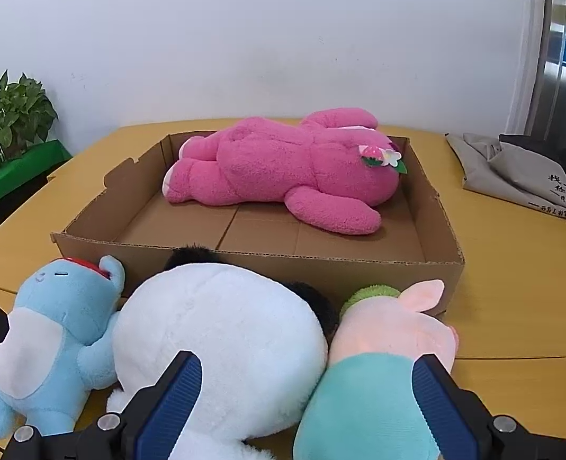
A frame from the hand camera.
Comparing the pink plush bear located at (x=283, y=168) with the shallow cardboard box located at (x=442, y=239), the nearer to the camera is the shallow cardboard box.
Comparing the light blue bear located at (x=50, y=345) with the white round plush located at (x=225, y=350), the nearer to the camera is the white round plush.
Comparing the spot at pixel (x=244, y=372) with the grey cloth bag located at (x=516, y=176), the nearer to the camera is the spot at pixel (x=244, y=372).
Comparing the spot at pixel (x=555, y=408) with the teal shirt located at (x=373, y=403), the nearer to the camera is the teal shirt located at (x=373, y=403).
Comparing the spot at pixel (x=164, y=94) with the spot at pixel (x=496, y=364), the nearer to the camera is the spot at pixel (x=496, y=364).
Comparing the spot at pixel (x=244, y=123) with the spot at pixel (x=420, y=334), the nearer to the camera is the spot at pixel (x=420, y=334).
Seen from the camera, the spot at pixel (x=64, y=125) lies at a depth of 1.074 m.
